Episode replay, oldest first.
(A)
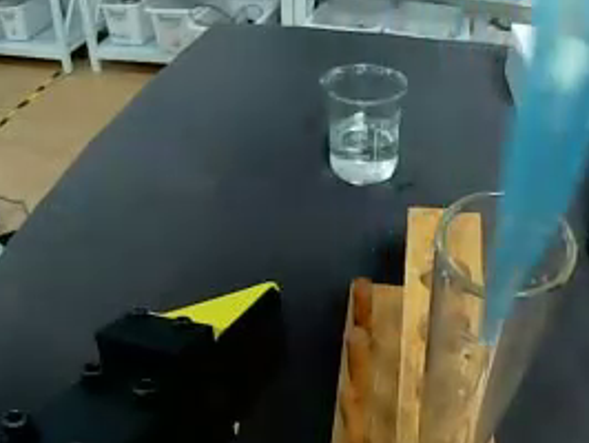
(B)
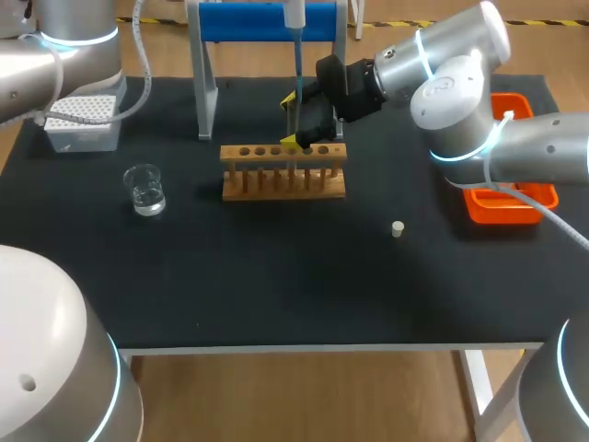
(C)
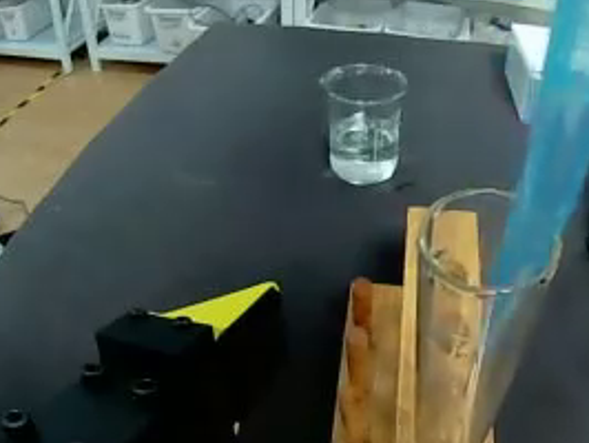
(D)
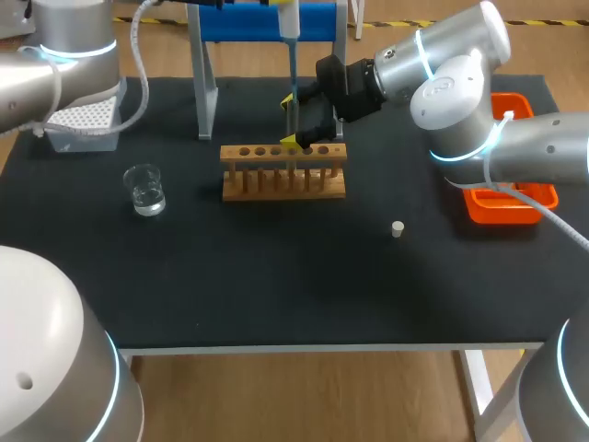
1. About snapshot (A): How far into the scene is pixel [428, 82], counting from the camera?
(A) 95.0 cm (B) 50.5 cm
B
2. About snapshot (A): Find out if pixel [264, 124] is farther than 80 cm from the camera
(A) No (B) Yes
A
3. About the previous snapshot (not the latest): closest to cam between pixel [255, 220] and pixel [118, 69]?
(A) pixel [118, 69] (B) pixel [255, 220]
B
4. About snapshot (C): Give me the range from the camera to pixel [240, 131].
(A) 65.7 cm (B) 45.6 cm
B
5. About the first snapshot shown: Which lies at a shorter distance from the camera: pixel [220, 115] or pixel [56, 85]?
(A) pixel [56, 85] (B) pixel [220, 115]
B
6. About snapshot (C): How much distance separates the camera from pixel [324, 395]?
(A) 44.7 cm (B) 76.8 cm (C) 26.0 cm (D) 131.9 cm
C
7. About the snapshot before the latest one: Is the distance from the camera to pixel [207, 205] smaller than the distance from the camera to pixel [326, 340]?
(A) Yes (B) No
B
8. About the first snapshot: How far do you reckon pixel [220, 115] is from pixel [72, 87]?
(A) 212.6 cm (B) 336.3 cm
A
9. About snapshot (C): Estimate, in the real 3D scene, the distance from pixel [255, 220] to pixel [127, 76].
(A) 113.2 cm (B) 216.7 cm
B
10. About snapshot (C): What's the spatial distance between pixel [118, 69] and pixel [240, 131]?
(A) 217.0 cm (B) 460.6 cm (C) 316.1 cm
A
